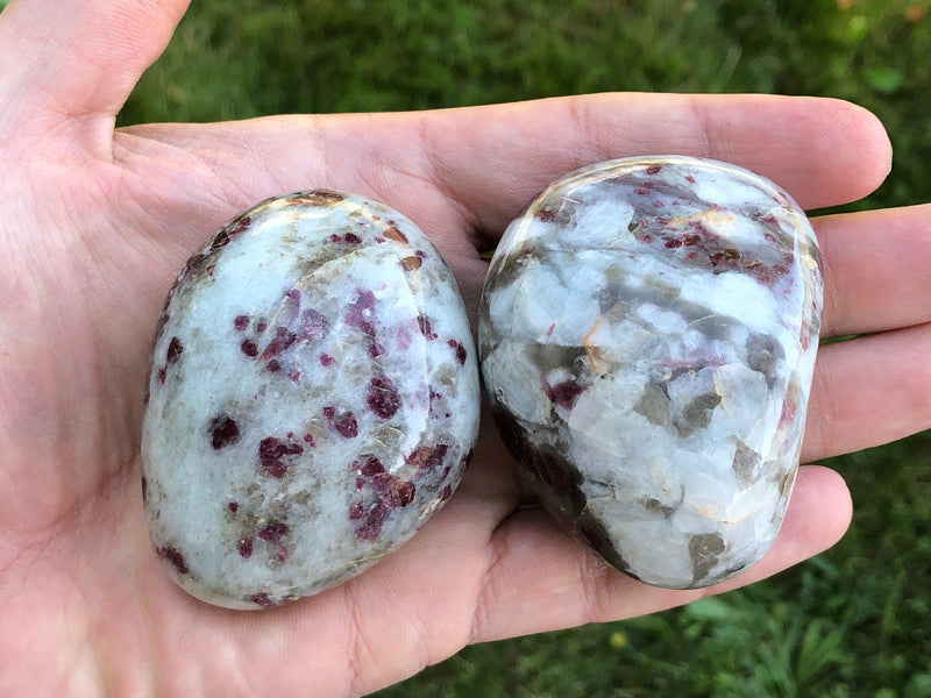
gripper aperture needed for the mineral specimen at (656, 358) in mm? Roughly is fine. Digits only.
51
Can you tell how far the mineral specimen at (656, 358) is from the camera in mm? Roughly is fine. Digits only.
203
